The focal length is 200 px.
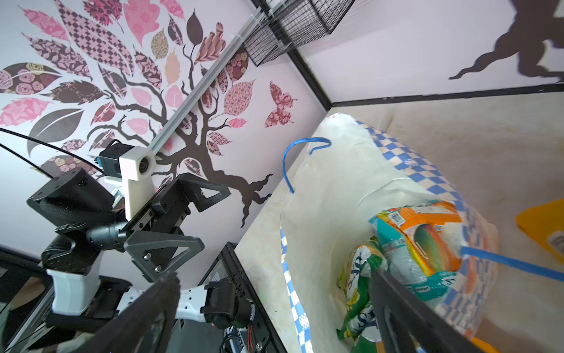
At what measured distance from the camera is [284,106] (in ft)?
2.769

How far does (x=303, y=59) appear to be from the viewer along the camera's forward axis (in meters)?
0.822

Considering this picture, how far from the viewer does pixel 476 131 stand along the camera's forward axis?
0.430 metres

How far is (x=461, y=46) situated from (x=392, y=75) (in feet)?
0.576

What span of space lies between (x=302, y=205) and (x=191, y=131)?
1.723ft

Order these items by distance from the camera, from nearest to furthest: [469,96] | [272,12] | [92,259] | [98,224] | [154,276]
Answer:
[154,276], [98,224], [92,259], [469,96], [272,12]

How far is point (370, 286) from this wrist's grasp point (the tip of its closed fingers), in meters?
0.048

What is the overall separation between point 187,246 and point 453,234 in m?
0.378

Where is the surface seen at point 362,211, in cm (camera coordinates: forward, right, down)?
(44.5, 19.9, 9.4)

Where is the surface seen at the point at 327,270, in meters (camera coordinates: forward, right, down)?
(0.398, 0.108, 0.194)

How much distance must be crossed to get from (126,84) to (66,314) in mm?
540

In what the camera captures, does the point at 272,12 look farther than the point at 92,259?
Yes

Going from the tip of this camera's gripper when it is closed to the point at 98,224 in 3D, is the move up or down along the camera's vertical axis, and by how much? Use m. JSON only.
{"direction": "down", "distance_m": 0.024}

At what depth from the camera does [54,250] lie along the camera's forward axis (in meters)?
0.282

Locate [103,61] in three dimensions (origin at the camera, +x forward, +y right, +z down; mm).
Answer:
(552, -475, -276)

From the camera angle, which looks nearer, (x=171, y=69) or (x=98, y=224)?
(x=98, y=224)

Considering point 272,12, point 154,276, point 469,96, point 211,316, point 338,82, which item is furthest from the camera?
point 338,82

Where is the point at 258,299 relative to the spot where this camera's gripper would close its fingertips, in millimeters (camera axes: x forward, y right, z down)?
(471, -41, 303)

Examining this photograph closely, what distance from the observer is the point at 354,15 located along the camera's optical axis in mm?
561

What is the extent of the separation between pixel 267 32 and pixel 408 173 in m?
0.709

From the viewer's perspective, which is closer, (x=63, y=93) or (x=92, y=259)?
(x=92, y=259)

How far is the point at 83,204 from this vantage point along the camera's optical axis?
0.844 ft

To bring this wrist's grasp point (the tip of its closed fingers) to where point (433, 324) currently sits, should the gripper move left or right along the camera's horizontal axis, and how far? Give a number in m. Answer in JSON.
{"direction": "right", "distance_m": 0.050}

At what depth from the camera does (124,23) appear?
0.557 meters

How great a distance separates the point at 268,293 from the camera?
55.6 centimetres

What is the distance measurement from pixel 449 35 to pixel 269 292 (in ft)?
2.470

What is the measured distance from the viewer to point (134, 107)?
1.983 ft
